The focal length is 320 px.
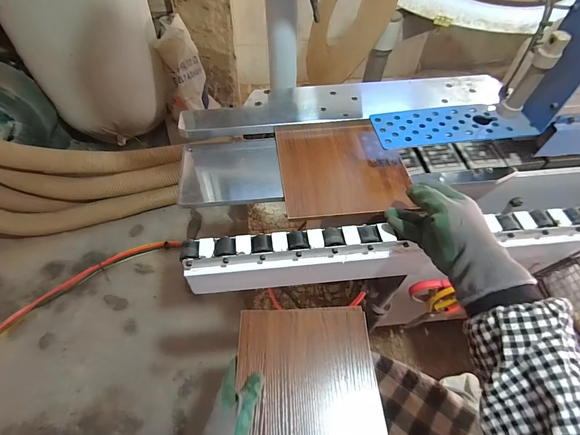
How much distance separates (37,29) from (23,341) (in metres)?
1.262

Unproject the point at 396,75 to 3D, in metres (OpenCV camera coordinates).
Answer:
(0.799, -1.075, 2.488)

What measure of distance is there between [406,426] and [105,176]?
1.600 m

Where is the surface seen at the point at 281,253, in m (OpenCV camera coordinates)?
(-0.013, 0.048, 0.439)

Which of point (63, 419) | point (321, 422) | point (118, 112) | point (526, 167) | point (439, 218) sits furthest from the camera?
point (118, 112)

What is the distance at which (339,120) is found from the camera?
573mm

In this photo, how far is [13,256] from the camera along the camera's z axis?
4.661 ft

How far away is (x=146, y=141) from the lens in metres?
1.779

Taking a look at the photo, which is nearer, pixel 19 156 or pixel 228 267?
pixel 228 267

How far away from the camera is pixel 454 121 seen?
50.5cm

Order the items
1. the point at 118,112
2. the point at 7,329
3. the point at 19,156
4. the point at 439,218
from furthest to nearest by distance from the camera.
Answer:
1. the point at 118,112
2. the point at 19,156
3. the point at 7,329
4. the point at 439,218

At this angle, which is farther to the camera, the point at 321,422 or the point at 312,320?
the point at 312,320

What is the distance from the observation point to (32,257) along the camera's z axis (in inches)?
57.46

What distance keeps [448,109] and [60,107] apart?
1739 mm

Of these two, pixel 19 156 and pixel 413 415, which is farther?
pixel 19 156

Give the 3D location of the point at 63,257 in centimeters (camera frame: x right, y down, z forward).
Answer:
(-112.0, 19.7, 153.1)

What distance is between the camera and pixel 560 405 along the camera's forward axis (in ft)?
0.853

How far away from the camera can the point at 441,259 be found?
1.220ft

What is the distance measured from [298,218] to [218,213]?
1172mm

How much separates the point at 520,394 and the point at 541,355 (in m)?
0.037

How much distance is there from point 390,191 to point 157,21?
181.2 centimetres

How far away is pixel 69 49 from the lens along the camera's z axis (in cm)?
136.4

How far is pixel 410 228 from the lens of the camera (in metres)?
0.437
